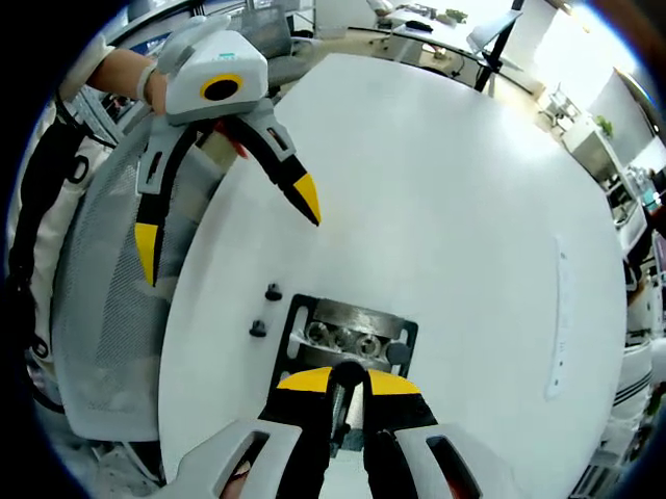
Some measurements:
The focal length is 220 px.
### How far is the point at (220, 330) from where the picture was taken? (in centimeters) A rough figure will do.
The camera is 21 centimeters from the point at (220, 330).

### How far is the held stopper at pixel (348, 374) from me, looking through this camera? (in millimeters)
104 millimeters from the camera.

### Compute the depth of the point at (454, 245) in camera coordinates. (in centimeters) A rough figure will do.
Around 24 centimeters.

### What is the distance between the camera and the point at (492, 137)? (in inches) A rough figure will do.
13 inches, roughly.

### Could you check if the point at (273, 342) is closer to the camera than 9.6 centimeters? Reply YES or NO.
NO

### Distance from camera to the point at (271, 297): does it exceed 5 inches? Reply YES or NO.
YES

